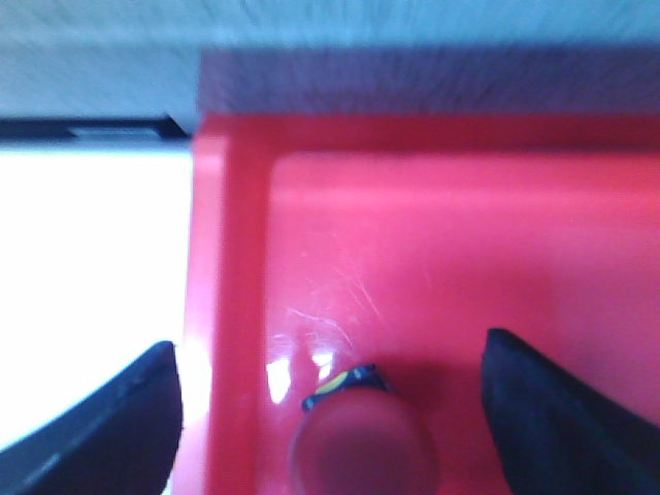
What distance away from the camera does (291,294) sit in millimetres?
209

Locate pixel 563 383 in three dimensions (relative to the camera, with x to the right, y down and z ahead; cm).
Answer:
(4.1, 2.5, 8.9)

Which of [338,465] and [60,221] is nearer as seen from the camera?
[338,465]

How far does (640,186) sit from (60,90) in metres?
0.216

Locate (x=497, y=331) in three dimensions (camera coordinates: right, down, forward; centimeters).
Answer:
(3.8, 2.1, 11.4)

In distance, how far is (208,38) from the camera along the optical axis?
0.127 metres

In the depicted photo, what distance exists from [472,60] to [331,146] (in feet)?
0.288

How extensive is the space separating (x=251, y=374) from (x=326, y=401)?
76 millimetres

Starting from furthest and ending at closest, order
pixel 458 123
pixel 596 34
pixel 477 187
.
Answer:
pixel 477 187 → pixel 458 123 → pixel 596 34

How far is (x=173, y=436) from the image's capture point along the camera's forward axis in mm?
107

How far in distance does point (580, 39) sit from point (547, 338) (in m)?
0.119

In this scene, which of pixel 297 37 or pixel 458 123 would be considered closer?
pixel 297 37

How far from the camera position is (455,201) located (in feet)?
0.688

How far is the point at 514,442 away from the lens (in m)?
0.100

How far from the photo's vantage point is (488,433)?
0.194m

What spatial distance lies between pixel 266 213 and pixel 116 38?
9.8 cm

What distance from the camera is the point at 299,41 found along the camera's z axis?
0.125 metres

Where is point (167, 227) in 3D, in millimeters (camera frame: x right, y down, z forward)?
(-68, -4, 219)

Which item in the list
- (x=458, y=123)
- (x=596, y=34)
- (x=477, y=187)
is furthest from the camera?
(x=477, y=187)

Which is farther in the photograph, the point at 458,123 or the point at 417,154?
the point at 417,154

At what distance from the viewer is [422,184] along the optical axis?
0.695 ft

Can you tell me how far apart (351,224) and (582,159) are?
0.317ft

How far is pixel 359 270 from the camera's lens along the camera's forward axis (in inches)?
8.21
